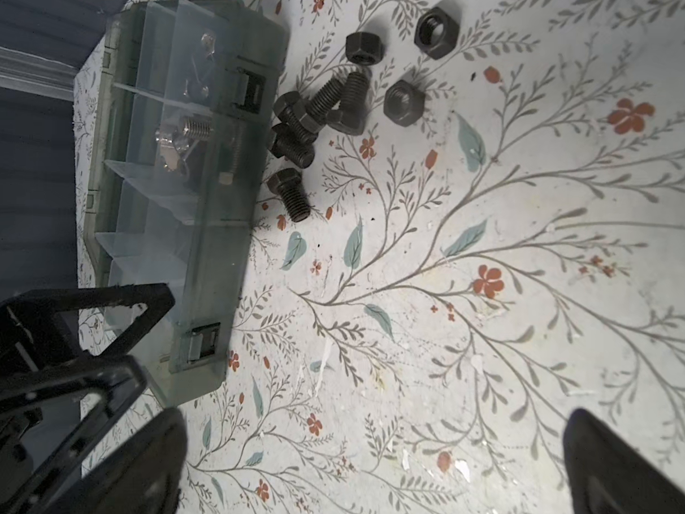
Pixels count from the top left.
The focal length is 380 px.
Poking the organizer box at (199, 233) so it moves toward the image's vertical centre line: right or left side?
Left

For the quickest grab of the organizer box at (199, 233), should the gripper parked at the right or left edge of the picture be used?
Left

To slide the winged nut at (172, 146) to the nearest side edge of the photo, which way should it move, right or left?
Left

